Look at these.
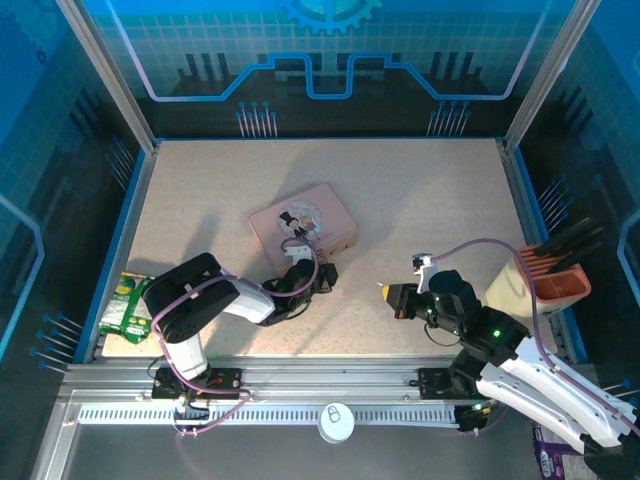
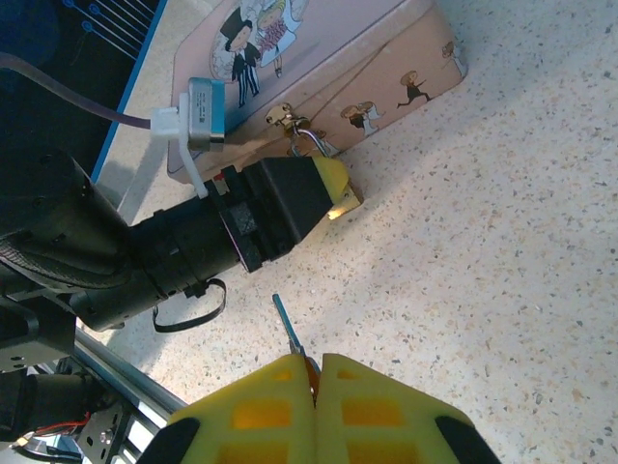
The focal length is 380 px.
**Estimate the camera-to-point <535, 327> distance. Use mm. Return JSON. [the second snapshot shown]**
{"answer_mm": 201}

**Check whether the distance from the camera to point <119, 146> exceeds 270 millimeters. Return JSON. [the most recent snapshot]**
{"answer": true}

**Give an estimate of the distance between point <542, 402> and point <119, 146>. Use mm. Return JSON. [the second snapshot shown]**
{"answer_mm": 693}

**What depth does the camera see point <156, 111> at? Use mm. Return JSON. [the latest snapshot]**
{"answer_mm": 252}

